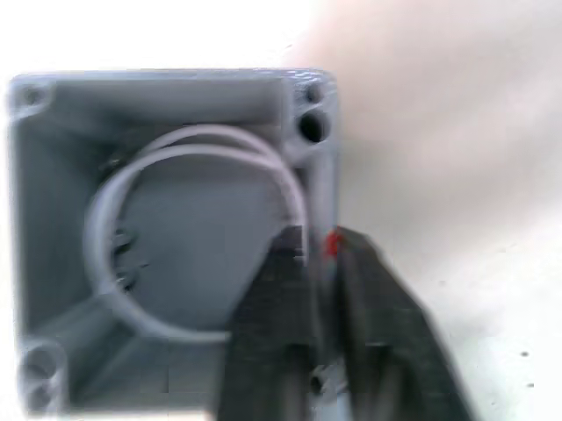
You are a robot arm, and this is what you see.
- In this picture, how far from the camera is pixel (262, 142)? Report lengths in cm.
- ~10.1 cm
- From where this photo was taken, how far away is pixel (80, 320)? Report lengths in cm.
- ~8.9 cm
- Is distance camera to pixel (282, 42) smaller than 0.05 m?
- no
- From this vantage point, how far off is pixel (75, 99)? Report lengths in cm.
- ~8.1 cm
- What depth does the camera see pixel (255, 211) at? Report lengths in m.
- ~0.106 m
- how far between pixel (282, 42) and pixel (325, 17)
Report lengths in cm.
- ~1.7 cm
